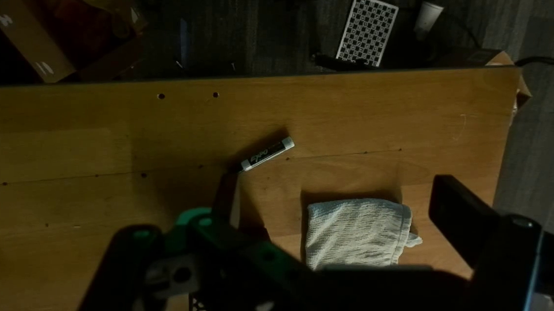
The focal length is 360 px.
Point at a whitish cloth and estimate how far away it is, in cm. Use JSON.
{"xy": [359, 234], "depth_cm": 67.7}
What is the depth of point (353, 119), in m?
0.616
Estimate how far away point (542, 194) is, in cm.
198.7
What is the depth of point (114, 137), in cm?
54.4
